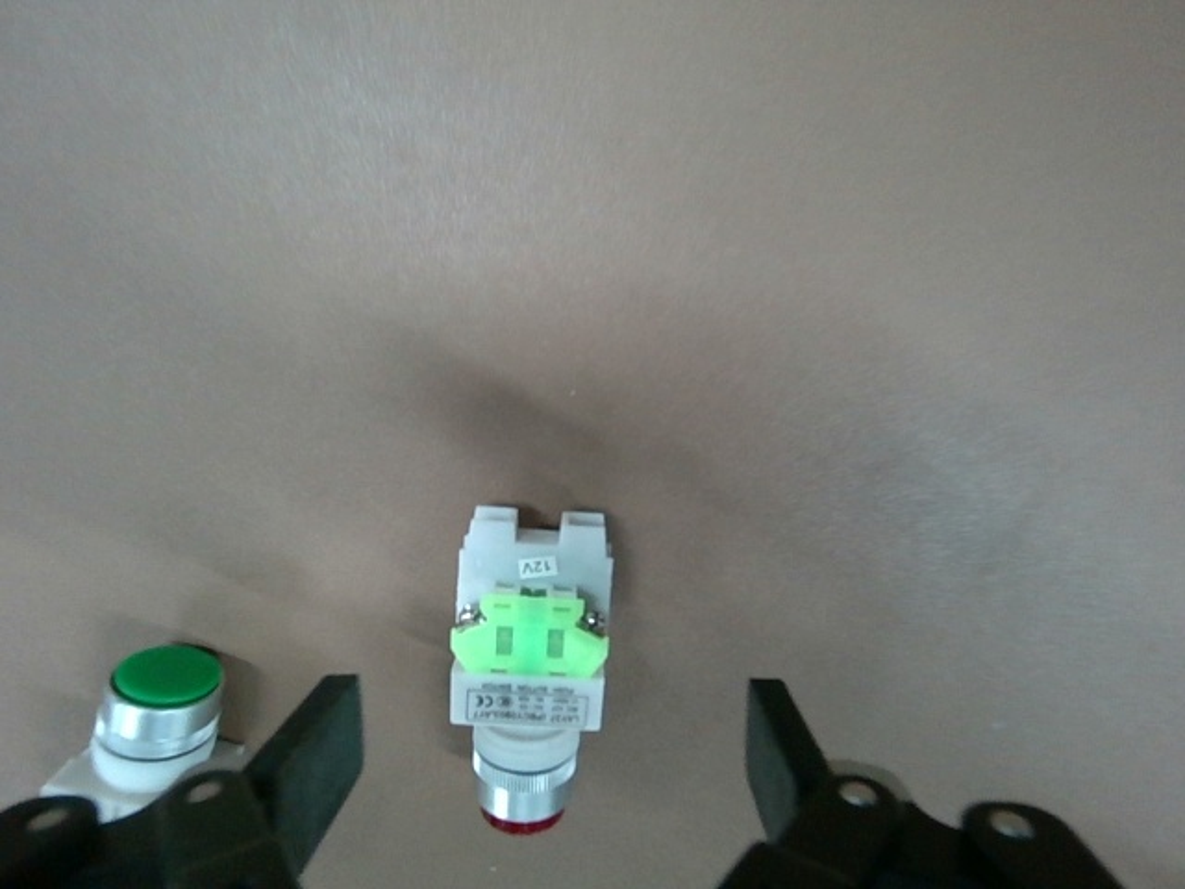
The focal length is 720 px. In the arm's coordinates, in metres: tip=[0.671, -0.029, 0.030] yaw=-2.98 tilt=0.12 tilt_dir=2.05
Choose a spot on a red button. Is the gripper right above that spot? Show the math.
Red button: at (530, 663)
Spot straight below the gripper: (554, 699)
Offset right in the picture ≈ -0.005 m
Offset up in the picture ≈ 0.010 m
Picture right, in the arm's axes = (cos(yaw), sin(yaw)) = (cos(-2.98), sin(-2.98)) = (-0.987, -0.161)
Picture up, in the arm's axes = (-sin(yaw), cos(yaw)) = (0.161, -0.987)
Move = offset right * picture right + offset up * picture up = -0.005 * (-0.987, -0.161) + 0.010 * (0.161, -0.987) = (0.007, -0.009) m
New position = tip + move = (0.671, -0.029) + (0.007, -0.009) = (0.678, -0.038) m
Distance to move = sqrt(0.007^2 + (-0.009)^2) = 0.011 m
Lined up (within 0.02 m)? 0.011 < 0.02, so yes
